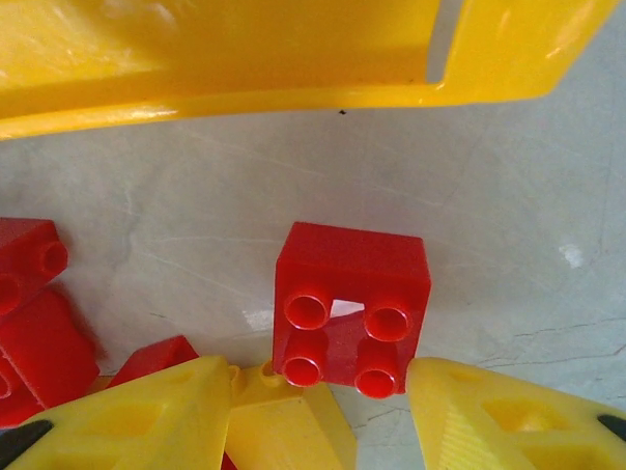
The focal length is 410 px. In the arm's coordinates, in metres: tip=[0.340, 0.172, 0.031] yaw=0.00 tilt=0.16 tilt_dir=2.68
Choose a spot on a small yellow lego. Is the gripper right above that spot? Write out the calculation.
Small yellow lego: pixel (285, 425)
Where the gripper would land: (320, 376)
Error right in the picture ≈ -0.010 m
Error up in the picture ≈ -0.023 m
Picture right, in the arm's axes = (cos(yaw), sin(yaw)) = (cos(0.00), sin(0.00)) = (1.000, 0.000)
Picture up, in the arm's axes = (-sin(yaw), cos(yaw)) = (0.000, 1.000)
Move = error right × picture right + error up × picture up = -0.010 × (1.000, 0.000) + (-0.023) × (0.000, 1.000) = (-0.010, -0.023) m
New position = tip + move = (0.340, 0.172) + (-0.010, -0.023) = (0.330, 0.149) m
Length of the move = √((-0.010)² + (-0.023)²) = 0.025 m
Lined up (within 0.02 m)? 0.025 ≥ 0.02, so no
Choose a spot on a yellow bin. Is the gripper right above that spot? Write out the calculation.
Yellow bin: pixel (92, 49)
Where the gripper would land: (320, 376)
Error right in the picture ≈ -0.051 m
Error up in the picture ≈ 0.070 m
Picture right, in the arm's axes = (cos(yaw), sin(yaw)) = (cos(0.00), sin(0.00)) = (1.000, 0.000)
Picture up, in the arm's axes = (-sin(yaw), cos(yaw)) = (0.000, 1.000)
Move = error right × picture right + error up × picture up = -0.051 × (1.000, 0.000) + 0.070 × (0.000, 1.000) = (-0.051, 0.070) m
New position = tip + move = (0.340, 0.172) + (-0.051, 0.070) = (0.289, 0.242) m
Length of the move = √((-0.051)² + 0.070²) = 0.087 m
Lined up (within 0.02 m)? 0.087 ≥ 0.02, so no
